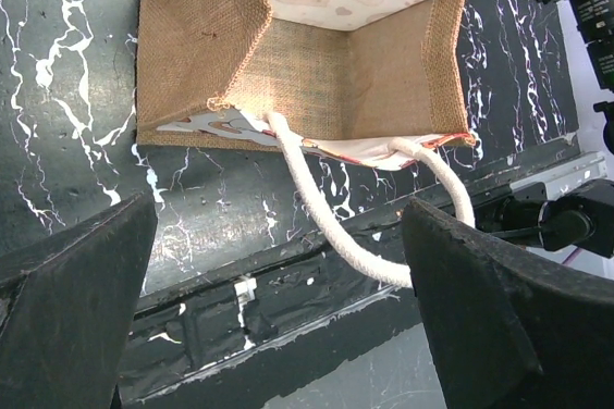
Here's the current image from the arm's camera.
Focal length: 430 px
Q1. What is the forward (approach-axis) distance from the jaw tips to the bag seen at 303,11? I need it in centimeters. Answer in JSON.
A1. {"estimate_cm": 27.2}

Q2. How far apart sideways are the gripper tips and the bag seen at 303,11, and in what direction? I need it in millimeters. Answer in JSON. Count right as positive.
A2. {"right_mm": 19}

